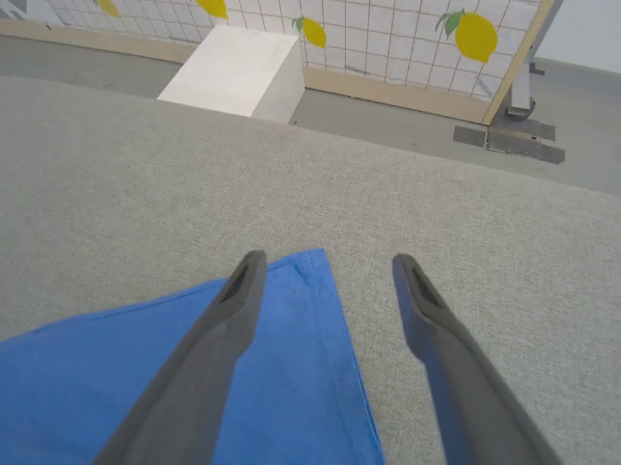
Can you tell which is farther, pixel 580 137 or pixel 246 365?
pixel 580 137

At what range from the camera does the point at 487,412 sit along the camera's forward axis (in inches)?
2.43

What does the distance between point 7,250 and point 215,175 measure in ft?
0.608

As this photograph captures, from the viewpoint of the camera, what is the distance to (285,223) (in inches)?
10.31

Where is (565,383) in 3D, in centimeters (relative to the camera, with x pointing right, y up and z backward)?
(16.5, -9.8, -19.9)

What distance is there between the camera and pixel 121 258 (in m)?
0.254

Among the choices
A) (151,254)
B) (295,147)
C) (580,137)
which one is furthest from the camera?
(580,137)

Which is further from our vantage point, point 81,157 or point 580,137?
point 580,137

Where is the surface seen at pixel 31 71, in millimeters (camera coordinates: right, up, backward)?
(-899, 520, -1003)

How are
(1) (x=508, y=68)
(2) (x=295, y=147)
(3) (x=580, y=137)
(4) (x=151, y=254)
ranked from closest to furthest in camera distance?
(4) (x=151, y=254) → (2) (x=295, y=147) → (1) (x=508, y=68) → (3) (x=580, y=137)

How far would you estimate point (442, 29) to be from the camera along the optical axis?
1.989ft

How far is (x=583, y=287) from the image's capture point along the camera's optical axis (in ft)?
0.749

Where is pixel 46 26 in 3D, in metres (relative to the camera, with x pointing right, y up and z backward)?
(-0.851, 0.666, -0.998)

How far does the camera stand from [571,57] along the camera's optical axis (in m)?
0.735

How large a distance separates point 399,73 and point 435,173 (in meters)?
0.542

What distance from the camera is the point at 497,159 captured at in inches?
28.25

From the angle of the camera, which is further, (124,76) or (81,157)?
(124,76)

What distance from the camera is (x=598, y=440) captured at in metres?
0.184

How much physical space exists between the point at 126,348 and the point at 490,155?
78.5cm

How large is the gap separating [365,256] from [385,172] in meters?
0.093

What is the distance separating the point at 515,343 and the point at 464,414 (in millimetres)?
187

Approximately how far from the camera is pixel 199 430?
0.063 metres

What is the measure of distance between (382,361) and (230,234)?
0.148 metres
